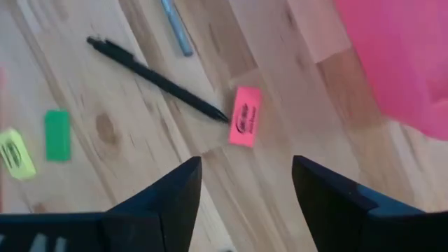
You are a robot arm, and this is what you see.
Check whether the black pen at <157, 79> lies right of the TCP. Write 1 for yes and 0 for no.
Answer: 0
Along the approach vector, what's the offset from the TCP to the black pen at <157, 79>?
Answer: 4.1 in
